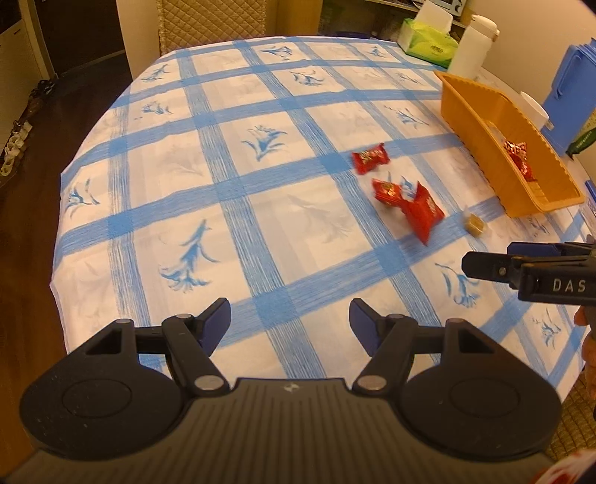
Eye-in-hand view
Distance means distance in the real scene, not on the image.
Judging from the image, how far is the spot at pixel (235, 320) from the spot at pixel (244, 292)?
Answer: About 2.4 cm.
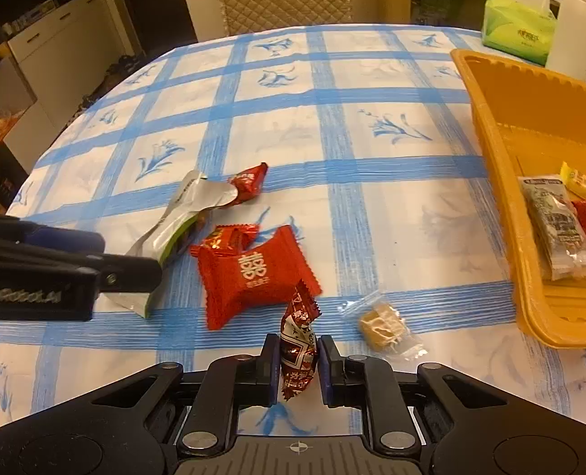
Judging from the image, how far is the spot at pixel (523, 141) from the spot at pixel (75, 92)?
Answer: About 264.1 cm.
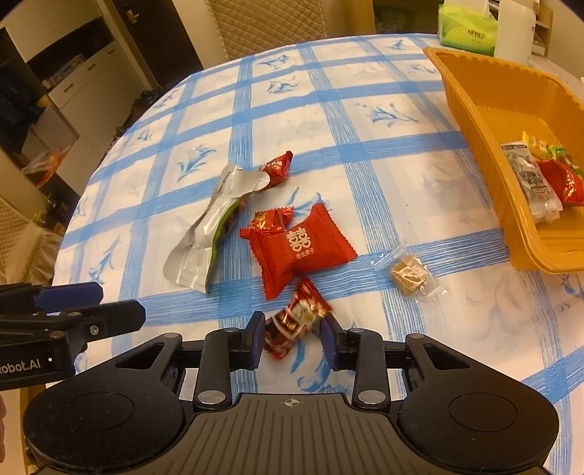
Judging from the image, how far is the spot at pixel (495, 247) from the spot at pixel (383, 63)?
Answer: About 32.9 cm.
